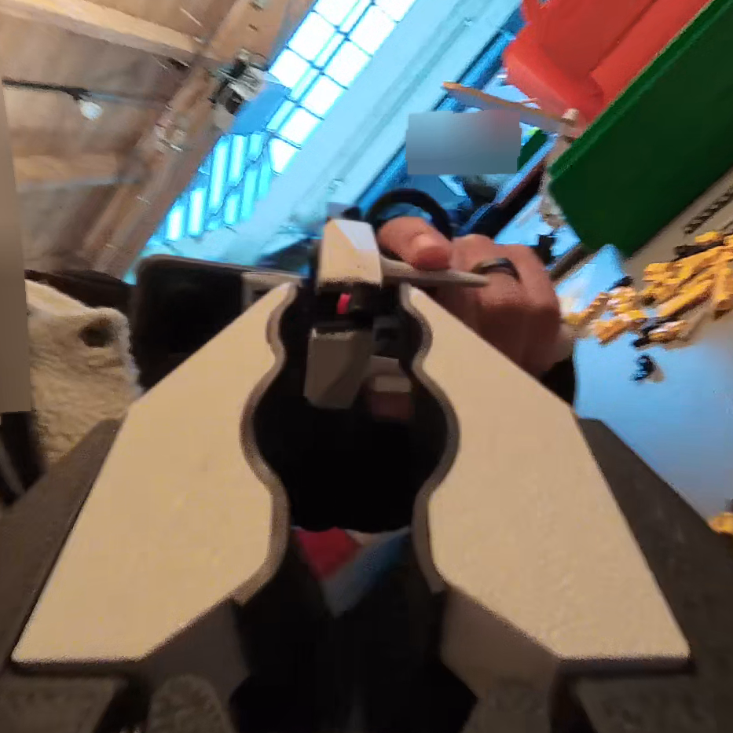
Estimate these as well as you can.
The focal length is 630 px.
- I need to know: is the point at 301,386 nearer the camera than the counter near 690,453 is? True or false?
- True
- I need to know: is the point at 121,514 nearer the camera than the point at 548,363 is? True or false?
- True
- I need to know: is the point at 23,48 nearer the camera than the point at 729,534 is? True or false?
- False
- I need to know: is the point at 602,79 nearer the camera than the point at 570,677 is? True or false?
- False
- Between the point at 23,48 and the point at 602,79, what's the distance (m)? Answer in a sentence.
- The segment joining the point at 23,48 and the point at 602,79 has a length of 3.951 metres.
